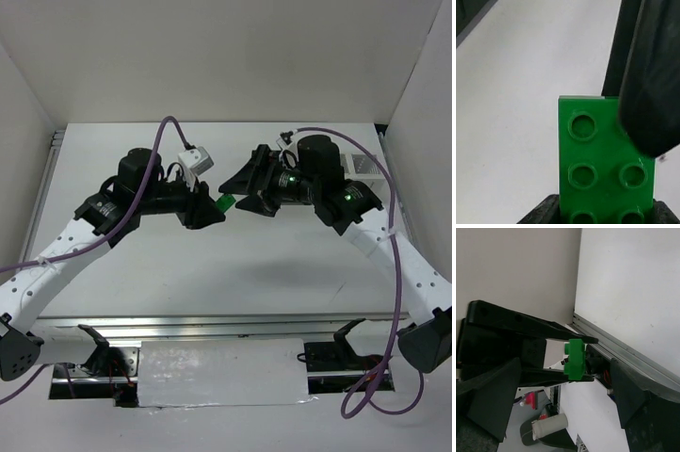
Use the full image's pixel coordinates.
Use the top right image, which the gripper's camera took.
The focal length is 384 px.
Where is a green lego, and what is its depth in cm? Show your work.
Location: (603, 172)
Edge pixels: (559, 187), (653, 187)
Size in the image = 653 − 559 = 94 px
Physical size ≈ 3.2 cm
Distance from the camera = focal length × physical size ÷ size in the image = 384 × 3.2 ÷ 94 = 13.1 cm
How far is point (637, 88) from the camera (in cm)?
7.8
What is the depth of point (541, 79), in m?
0.471
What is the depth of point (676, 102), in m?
0.077
